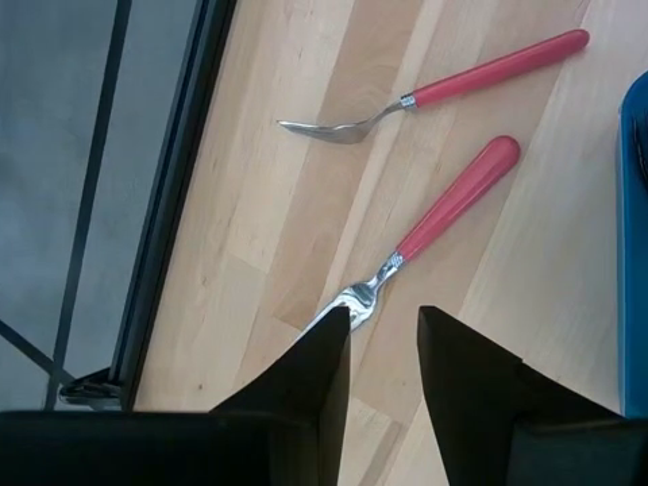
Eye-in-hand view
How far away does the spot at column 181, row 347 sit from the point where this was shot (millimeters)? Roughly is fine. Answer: 388 mm
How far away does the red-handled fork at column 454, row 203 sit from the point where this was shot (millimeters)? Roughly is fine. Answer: 268 mm
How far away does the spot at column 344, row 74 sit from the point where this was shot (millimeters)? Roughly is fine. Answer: 303 mm
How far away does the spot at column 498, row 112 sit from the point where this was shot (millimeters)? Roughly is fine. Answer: 260 mm
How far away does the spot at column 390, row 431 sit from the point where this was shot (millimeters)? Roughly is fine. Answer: 303 mm
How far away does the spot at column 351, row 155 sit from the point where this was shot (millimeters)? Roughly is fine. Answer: 305 mm
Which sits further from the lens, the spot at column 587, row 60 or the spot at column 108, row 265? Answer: the spot at column 108, row 265
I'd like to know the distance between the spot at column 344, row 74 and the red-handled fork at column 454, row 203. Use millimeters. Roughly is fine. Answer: 119 mm
